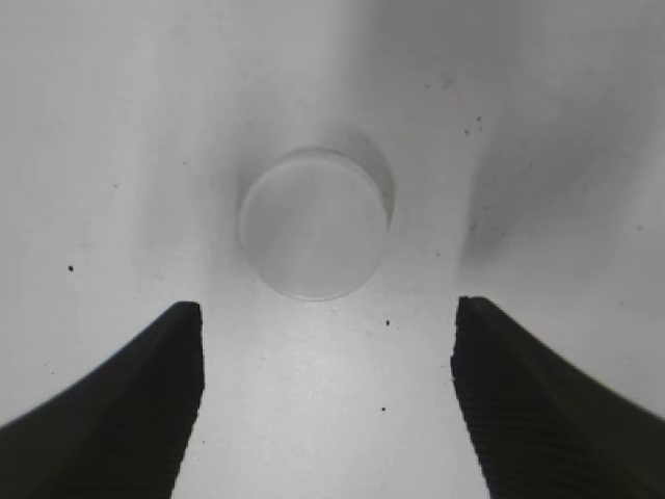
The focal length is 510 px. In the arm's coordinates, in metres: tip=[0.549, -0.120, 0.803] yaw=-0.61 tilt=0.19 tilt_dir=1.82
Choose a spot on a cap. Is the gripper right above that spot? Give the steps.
Cap: pixel (315, 224)
Going straight down, the gripper lands at: (339, 300)
Error right in the image ≈ -0.007 m
Error up in the image ≈ 0.021 m
Image right, in the arm's axes = (cos(yaw), sin(yaw)) = (cos(-0.61), sin(-0.61)) = (0.820, -0.573)
Image up, in the arm's axes = (-sin(yaw), cos(yaw)) = (0.573, 0.820)
Move = error right * image right + error up * image up = -0.007 * (0.820, -0.573) + 0.021 * (0.573, 0.820) = (0.006, 0.021) m
Target = tip + move = (0.549, -0.120) + (0.006, 0.021) = (0.555, -0.099) m
Distance to move = sqrt(0.006^2 + 0.021^2) = 0.022 m
Lined up (within 0.02 m)? 0.022 >= 0.02, so no
